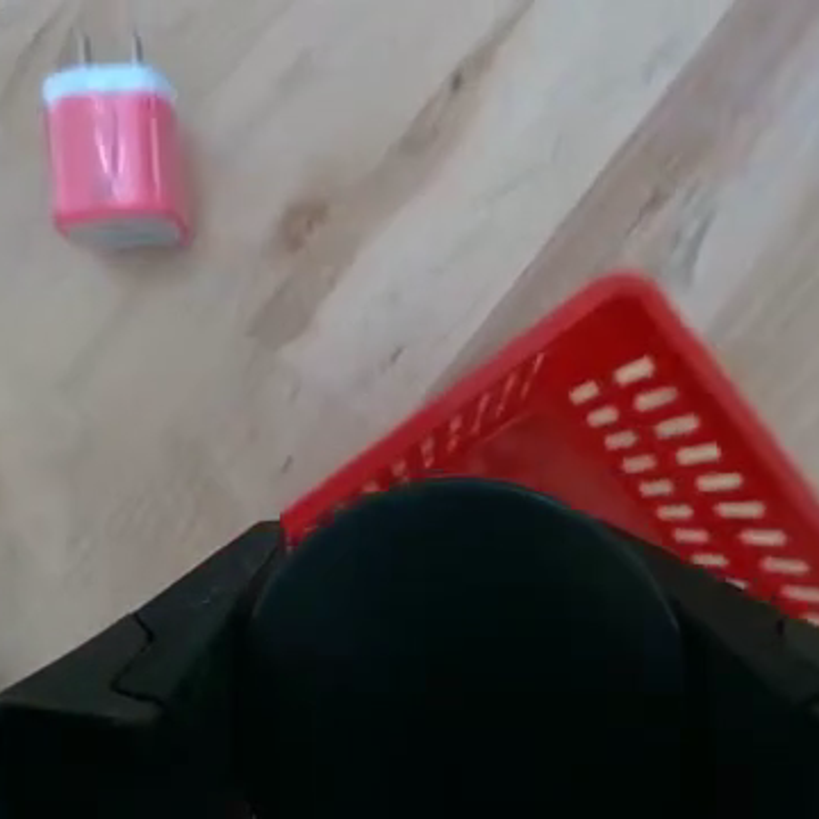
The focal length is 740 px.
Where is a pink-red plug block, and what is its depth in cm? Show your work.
Location: (114, 155)
Endpoints: (109, 63), (123, 249)
Size in the image = √((123 − 109)² + (249 − 63)²) = 187 px
Real size ≈ 4.1 cm
Distance from the camera = focal length × real size / size in the image = 740 × 4.1 / 187 = 16.2 cm
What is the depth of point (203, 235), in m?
0.188
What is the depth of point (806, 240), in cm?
18.6
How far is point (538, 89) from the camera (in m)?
0.189
